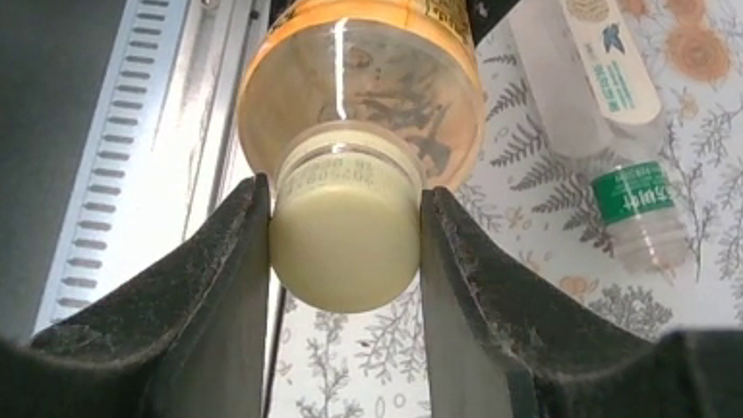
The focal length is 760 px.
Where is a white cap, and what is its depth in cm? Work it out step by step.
Location: (343, 233)
Endpoints: (341, 312), (350, 129)
Apparent size = √((350 - 341)² + (312 - 129)²) = 183 px
True size ≈ 3.6 cm
Depth = focal length · true size / apparent size = 760 · 3.6 / 183 = 15.0 cm
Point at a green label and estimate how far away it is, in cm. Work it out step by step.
Location: (631, 192)
Endpoints: (596, 201), (667, 182)
Apparent size = √((667 - 596)² + (201 - 182)²) = 73 px
True size ≈ 4.0 cm
Depth = focal length · true size / apparent size = 760 · 4.0 / 73 = 41.6 cm
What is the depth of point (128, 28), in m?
0.497
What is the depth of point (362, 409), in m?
0.406
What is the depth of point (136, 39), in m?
0.494
